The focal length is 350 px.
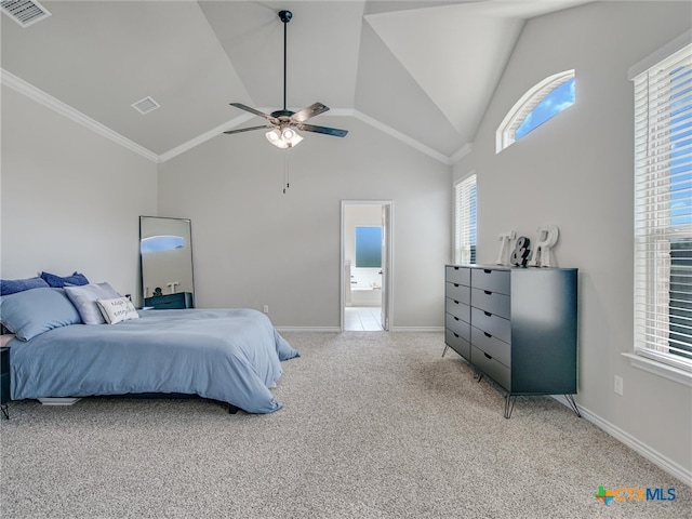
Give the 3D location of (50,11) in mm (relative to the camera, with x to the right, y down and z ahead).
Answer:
(-2338, -1962, 2771)

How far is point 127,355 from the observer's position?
8.54ft

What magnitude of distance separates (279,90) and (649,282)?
4.49 m

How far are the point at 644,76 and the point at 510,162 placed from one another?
152 centimetres

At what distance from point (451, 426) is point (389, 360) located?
5.18 feet

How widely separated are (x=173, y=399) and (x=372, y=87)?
163 inches

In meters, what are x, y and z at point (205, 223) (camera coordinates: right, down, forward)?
(-2.20, -0.57, 5.50)

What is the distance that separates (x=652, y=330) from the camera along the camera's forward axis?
2102 millimetres

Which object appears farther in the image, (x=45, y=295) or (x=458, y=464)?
(x=45, y=295)

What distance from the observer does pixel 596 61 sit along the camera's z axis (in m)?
2.45

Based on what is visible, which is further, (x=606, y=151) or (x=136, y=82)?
(x=136, y=82)

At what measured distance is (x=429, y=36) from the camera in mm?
3330

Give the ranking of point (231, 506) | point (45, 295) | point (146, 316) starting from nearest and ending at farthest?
1. point (231, 506)
2. point (45, 295)
3. point (146, 316)

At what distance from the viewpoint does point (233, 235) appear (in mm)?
5516

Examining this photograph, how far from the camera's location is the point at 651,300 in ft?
6.83

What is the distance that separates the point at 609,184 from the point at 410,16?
2.23m

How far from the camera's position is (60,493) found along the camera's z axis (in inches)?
69.2

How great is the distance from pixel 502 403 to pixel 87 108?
509cm

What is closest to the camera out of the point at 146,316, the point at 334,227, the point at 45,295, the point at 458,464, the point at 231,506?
the point at 231,506

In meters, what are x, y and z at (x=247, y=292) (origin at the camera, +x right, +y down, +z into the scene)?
(-1.56, 0.52, 5.52)

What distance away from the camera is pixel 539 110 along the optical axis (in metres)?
3.28

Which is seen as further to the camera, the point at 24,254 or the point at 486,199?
the point at 486,199

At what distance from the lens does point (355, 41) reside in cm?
371
